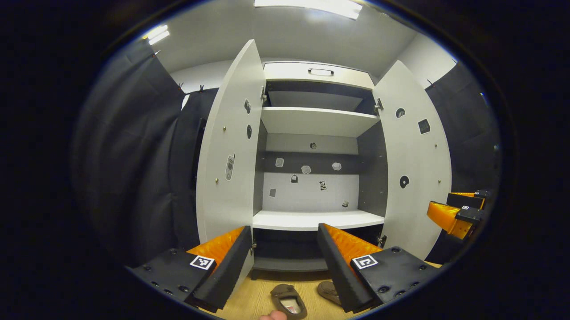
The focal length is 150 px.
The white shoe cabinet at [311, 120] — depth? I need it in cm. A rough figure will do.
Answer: 60
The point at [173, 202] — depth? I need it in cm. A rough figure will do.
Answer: 80
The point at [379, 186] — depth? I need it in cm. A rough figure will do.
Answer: 50
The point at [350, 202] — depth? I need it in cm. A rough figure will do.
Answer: 70
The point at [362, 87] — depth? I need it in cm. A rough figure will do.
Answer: 51
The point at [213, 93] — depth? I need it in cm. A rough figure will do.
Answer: 115
